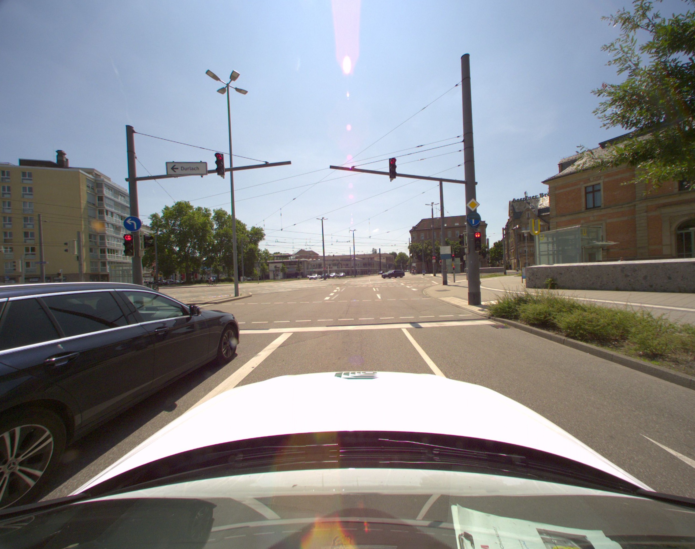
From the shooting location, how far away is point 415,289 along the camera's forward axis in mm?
21673

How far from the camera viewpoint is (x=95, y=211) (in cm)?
5379

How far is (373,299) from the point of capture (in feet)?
50.3

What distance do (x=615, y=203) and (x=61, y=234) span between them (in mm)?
83298

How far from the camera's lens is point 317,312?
1034 centimetres

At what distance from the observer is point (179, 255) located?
66.4 metres

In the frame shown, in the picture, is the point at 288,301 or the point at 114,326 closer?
the point at 114,326

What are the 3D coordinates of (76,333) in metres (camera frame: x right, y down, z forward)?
(-2.33, 0.50, 2.20)

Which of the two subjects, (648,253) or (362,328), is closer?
(362,328)

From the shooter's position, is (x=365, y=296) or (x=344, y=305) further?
(x=365, y=296)

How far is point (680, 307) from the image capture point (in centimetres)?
767

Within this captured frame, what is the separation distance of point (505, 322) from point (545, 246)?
19968 mm

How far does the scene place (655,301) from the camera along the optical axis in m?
8.82

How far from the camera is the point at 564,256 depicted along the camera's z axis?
21381 mm

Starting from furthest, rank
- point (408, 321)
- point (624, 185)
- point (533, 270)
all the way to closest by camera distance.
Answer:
point (533, 270)
point (408, 321)
point (624, 185)

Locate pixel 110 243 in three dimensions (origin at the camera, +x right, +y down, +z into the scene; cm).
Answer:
(-5222, -621, 5620)

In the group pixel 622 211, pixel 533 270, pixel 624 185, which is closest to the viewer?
pixel 624 185

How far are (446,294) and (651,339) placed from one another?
12.3m

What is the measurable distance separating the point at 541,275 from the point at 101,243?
74.9 meters

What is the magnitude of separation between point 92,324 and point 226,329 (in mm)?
1931

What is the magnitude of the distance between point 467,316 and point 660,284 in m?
9.78

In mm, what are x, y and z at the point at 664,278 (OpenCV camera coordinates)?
(13341, 253, 11132)

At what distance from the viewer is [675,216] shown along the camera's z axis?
2145cm
